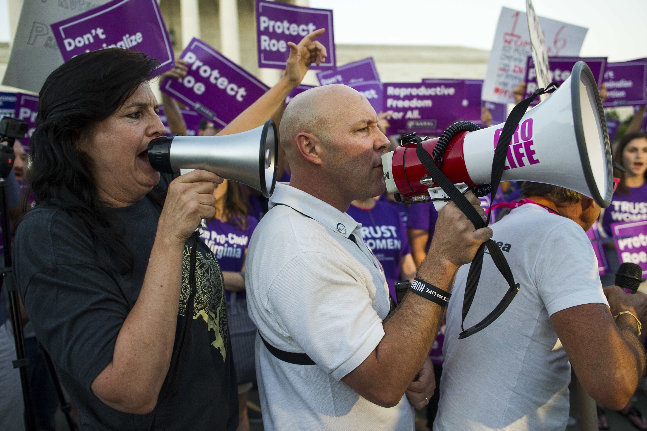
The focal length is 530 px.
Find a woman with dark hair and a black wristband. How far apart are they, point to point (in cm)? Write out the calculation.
Woman with dark hair: pixel (127, 251), depth ≈ 102.7 cm
Black wristband: pixel (430, 292), depth ≈ 99.2 cm
Gap across the image ≈ 58.2 cm
Depth gap = 102.7 - 99.2 = 3.5 cm
Straight-line distance = √(gap across the image² + depth gap²) = √(58.2² + 3.5²) = 58.3 cm
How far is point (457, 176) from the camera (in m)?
1.030
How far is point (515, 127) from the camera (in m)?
0.941
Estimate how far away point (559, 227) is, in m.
1.099
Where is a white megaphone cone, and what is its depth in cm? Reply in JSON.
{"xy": [532, 149], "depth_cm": 92.4}
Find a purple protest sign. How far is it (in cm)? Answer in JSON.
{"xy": [214, 84], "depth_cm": 251.5}
